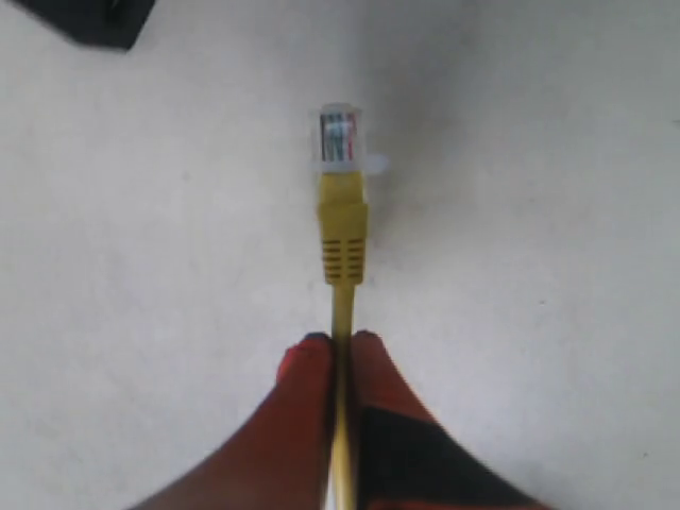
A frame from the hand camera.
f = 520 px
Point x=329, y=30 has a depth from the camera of 13 centimeters.
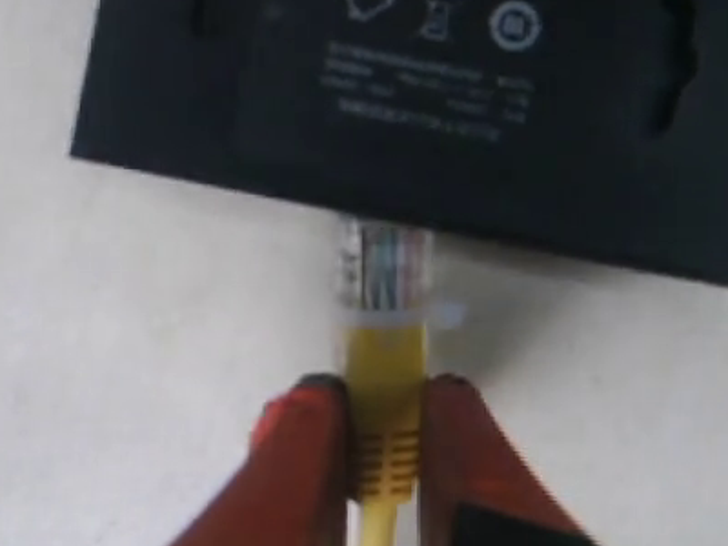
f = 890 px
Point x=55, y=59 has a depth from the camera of 13 centimeters.
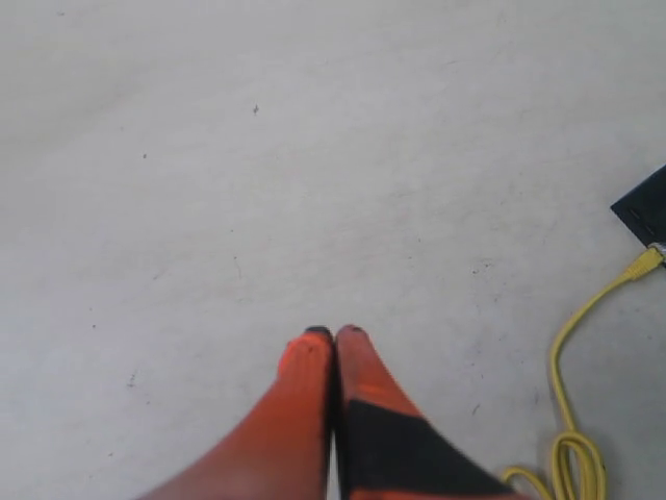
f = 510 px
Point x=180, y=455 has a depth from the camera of 29 centimeters.
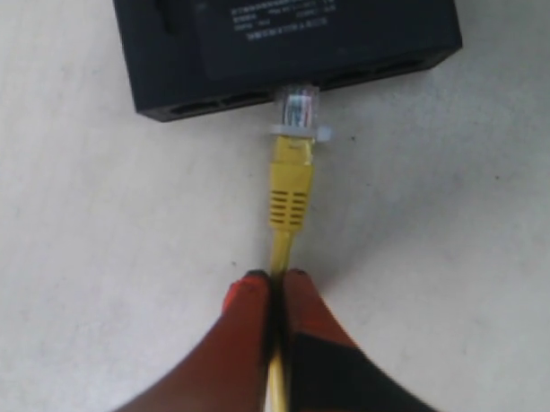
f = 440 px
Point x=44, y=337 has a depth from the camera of 14 centimeters.
